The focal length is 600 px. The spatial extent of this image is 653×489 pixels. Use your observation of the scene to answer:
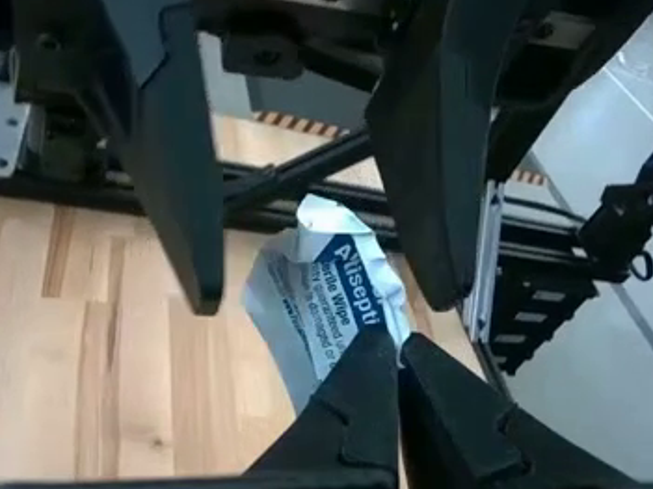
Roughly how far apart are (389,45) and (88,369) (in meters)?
0.32

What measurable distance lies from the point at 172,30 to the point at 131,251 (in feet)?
1.31

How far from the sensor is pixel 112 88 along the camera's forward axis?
4.69 inches

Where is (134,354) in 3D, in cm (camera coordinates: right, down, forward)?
(-13.1, 7.5, 41.7)

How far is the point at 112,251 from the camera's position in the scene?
0.47 m

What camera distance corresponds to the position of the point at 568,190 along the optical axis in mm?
2512

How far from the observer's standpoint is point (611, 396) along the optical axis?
72.66 inches

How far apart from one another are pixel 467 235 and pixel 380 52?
0.234ft

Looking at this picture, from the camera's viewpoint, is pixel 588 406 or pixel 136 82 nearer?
pixel 136 82

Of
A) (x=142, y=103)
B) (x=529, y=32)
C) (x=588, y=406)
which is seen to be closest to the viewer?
(x=142, y=103)

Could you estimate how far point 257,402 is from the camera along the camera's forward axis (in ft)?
1.40

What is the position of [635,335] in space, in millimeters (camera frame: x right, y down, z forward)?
(1121, 330, 2133)

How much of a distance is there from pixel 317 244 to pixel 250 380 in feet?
1.11

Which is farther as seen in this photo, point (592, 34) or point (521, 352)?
point (521, 352)

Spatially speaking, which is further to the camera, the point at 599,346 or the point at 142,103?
the point at 599,346

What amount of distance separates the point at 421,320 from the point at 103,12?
482mm

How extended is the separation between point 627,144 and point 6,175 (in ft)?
10.16

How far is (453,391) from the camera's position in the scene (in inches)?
3.14

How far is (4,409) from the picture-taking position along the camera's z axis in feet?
1.18

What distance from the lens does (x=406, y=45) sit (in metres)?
0.14

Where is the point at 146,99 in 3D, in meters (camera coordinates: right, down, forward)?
(-0.029, -0.023, 0.098)

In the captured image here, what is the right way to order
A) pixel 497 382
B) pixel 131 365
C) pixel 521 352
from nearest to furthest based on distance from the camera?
pixel 131 365 < pixel 497 382 < pixel 521 352

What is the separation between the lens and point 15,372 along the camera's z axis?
14.82 inches
